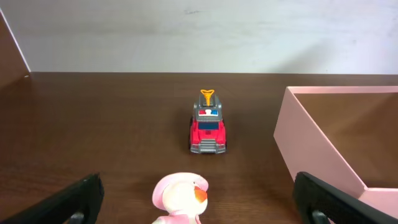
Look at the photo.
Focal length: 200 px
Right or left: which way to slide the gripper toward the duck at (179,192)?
Left.

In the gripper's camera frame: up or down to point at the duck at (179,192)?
Down.

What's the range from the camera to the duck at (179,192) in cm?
About 23.0 centimeters.

